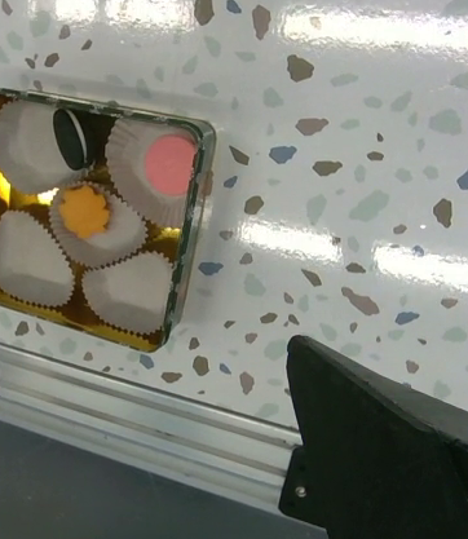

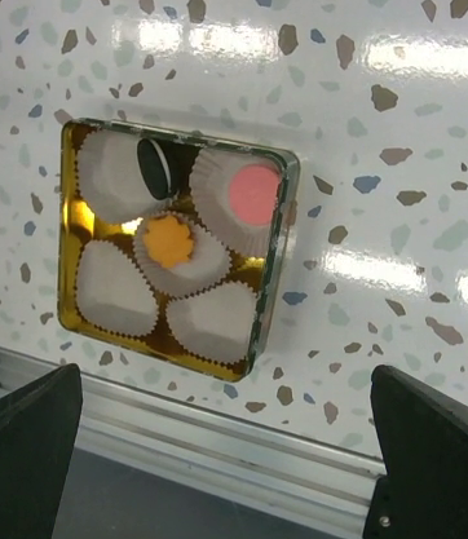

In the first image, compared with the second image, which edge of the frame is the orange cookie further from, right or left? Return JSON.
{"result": "right"}
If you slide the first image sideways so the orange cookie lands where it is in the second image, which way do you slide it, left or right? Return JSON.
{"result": "right"}
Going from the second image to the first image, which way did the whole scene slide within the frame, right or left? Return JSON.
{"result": "left"}
